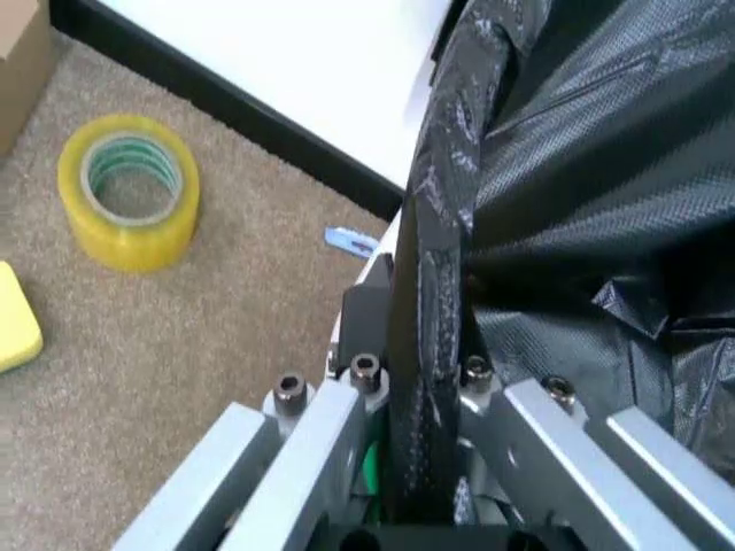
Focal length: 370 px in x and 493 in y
Please report the distance between the lens and the spot at (18,487). Measure in centimetres.
28.5
Which lies at a shorter distance from the camera: the spot at (265,285) or the spot at (177,227)?
spot at (177,227)
Please determine whether the spot at (408,114) is closer to the camera than the spot at (83,216).
nope
